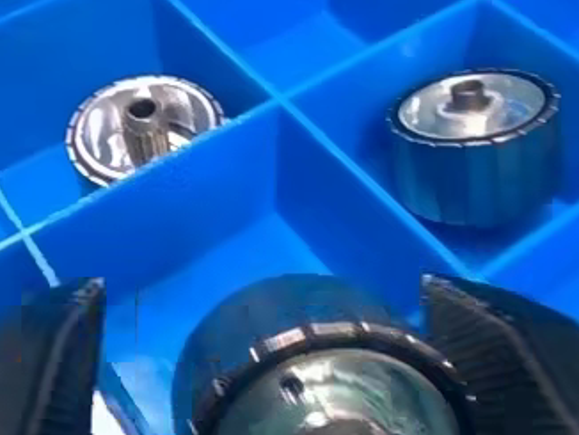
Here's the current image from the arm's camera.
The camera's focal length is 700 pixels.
Prompt: Depth of pixel (537,189) from the viewer?
A) 0.452 m
B) 0.784 m
C) 0.261 m
D) 0.151 m
Response: D)

Prompt: What's farther from the viewpoint: pixel (466,345) or pixel (356,189)?
A) pixel (466,345)
B) pixel (356,189)
Response: B)

Prompt: How far does pixel (549,112) lie from the point of view of this shot?
A) 0.146 m
B) 0.036 m
C) 0.018 m
D) 0.072 m
Response: A)

Prompt: Find the distance between pixel (565,400) and the camera.
A) 0.048 m
B) 0.113 m
C) 0.073 m
D) 0.173 m
Response: C)

Prompt: How far off is pixel (0,391) from whoever took this picture?
A) 0.068 m
B) 0.251 m
C) 0.131 m
Response: A)

Prompt: What's the depth to pixel (453,27)?
A) 0.040 m
B) 0.080 m
C) 0.319 m
D) 0.160 m
Response: D)

Prompt: What's the as-the-crow-flies distance from pixel (0,391) to pixel (453,27)?
A) 0.127 m
B) 0.265 m
C) 0.553 m
D) 1.155 m
Response: A)

Prompt: Tell me the distance between pixel (356,189) and pixel (549,112).
A) 0.078 m
B) 0.013 m
C) 0.024 m
D) 0.043 m
Response: D)

